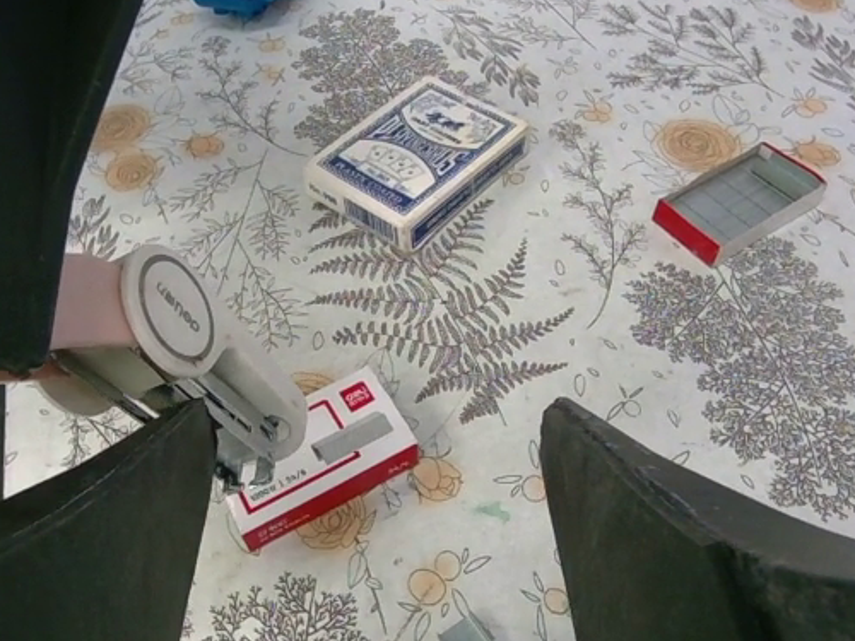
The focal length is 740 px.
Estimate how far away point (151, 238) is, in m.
0.347
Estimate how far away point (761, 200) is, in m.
0.328
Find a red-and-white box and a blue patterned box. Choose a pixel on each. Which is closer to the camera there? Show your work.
Red-and-white box: at (313, 486), depth ≈ 25.0 cm
Blue patterned box: at (399, 175), depth ≈ 33.4 cm
Depths: 25.0 < 33.4
Answer: red-and-white box
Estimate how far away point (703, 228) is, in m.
0.318
